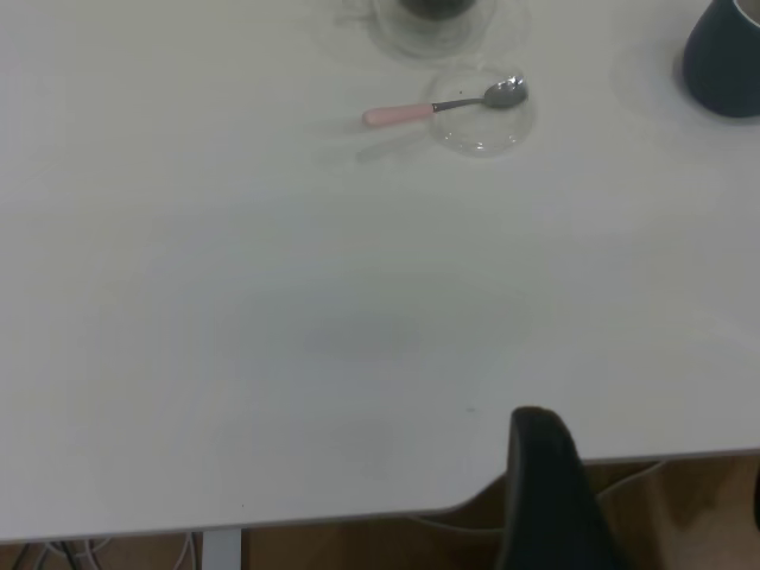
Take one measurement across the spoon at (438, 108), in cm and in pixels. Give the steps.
Physical size ≈ 13.2 cm
Edge pixels: (369, 125), (526, 88)
Apparent size = sqrt((526 - 369)^2 + (125 - 88)^2) = 161 px
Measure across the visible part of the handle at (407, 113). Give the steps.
Physical size ≈ 5.6 cm
Edge pixels: (362, 119), (432, 111)
Apparent size = sqrt((432 - 362)^2 + (119 - 111)^2) = 70 px
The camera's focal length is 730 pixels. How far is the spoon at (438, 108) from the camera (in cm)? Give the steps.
Depth = focal length * physical size / apparent size = 730 * 13.2 / 161 = 59.9 cm
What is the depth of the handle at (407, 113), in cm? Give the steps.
Depth = focal length * physical size / apparent size = 730 * 5.6 / 70 = 58.4 cm
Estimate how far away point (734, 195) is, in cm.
56.0
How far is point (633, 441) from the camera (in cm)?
47.8
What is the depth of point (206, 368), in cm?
48.7
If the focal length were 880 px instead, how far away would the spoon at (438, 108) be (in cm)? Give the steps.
Depth = focal length * physical size / apparent size = 880 * 13.2 / 161 = 72.1 cm
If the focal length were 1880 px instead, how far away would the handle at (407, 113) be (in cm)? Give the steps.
Depth = focal length * physical size / apparent size = 1880 * 5.6 / 70 = 150.4 cm
